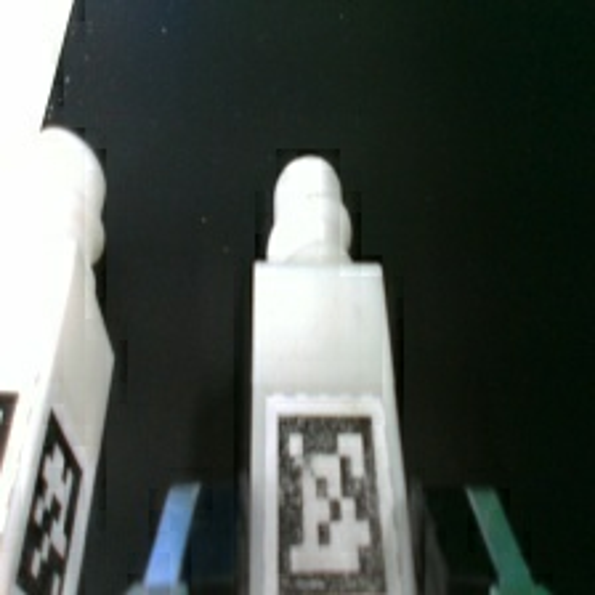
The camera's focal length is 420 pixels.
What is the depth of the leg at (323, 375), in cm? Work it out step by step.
Physical size: about 2.7 cm
Opposite edges: (251, 375), (391, 375)
Apparent size = 391 - 251 = 140 px
Depth = focal length * physical size / apparent size = 420 * 2.7 / 140 = 8.1 cm
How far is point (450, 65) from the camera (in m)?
0.171
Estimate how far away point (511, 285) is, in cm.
13.6
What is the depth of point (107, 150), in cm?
14.2
